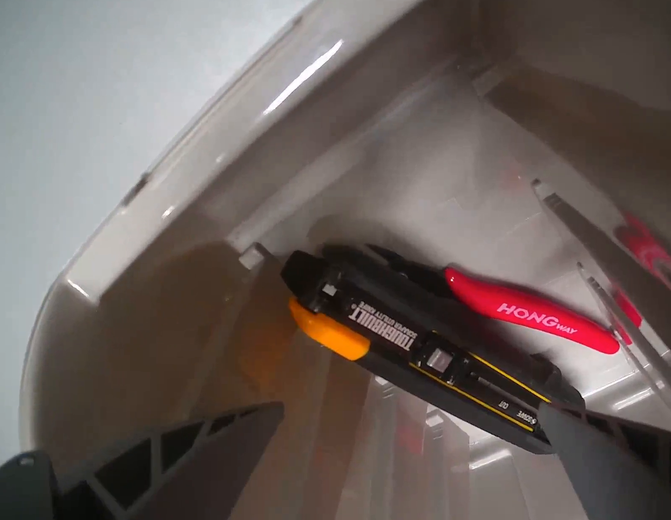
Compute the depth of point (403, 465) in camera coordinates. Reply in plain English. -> It's roughly 18 cm from the lens.
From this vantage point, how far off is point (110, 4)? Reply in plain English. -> I'd estimate 14 cm.
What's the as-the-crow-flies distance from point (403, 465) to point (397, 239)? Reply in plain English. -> 11 cm or so.
